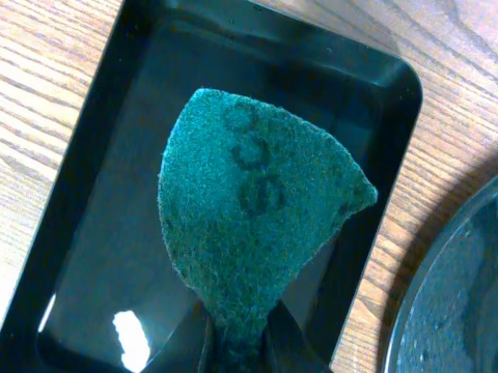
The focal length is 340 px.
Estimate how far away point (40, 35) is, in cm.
23.1
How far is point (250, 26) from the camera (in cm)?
22.2
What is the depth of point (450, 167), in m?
0.244
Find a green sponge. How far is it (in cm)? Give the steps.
Location: (264, 184)
Edges: (181, 279), (305, 121)
Apparent size = √((305 - 181)² + (279 - 121)²) = 201 px
True size ≈ 4.8 cm
Distance = focal length · true size / apparent size = 340 · 4.8 / 201 = 8.1 cm
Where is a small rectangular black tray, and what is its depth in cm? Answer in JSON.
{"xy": [188, 45], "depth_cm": 23.3}
